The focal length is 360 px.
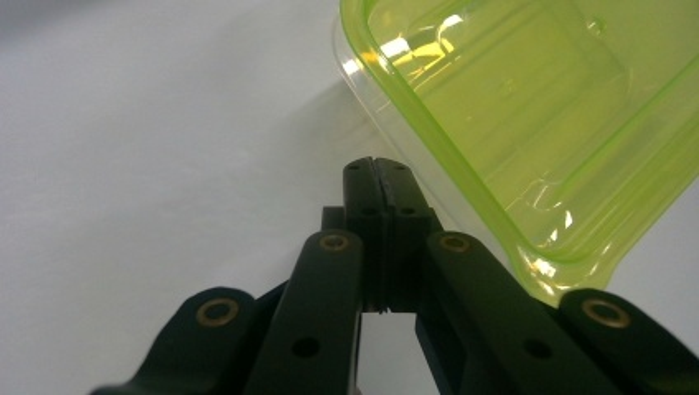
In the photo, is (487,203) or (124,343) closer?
(124,343)

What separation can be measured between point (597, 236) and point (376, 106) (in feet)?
0.39

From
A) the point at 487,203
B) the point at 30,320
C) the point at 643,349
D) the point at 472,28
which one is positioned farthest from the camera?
the point at 472,28

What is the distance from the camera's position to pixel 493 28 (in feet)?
0.55

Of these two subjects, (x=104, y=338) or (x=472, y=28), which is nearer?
(x=104, y=338)

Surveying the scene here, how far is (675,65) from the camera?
18.8cm

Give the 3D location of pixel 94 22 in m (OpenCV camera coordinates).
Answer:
(-0.090, -0.062, 0.126)

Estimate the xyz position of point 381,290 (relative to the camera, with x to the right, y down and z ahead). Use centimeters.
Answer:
(0.8, 2.3, 8.7)

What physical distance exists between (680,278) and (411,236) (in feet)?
0.53

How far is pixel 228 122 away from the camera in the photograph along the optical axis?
13.1cm

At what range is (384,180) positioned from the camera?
0.10m

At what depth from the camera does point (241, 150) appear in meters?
0.13

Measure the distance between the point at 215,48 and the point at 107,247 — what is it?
0.263 feet

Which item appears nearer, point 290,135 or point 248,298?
point 248,298

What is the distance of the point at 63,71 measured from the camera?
0.12m

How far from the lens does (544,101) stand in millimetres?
168

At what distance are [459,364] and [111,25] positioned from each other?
153mm

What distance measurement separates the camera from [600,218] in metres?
0.17

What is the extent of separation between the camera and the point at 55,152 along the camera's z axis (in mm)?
117

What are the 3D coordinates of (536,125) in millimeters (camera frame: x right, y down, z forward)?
(88, -33, 165)

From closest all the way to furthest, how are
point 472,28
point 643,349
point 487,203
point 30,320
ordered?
point 643,349, point 30,320, point 487,203, point 472,28

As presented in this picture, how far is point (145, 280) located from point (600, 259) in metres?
0.19

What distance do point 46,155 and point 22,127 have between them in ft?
0.04
